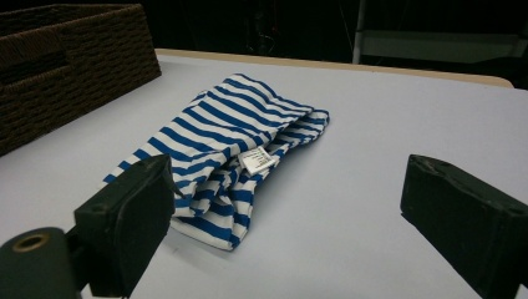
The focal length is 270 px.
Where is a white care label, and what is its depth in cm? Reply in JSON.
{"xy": [255, 160], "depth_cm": 23.2}
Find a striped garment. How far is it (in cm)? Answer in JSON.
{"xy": [237, 118], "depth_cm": 30.1}
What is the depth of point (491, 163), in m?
0.25
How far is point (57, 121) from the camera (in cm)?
37.3
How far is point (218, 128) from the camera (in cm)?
28.8
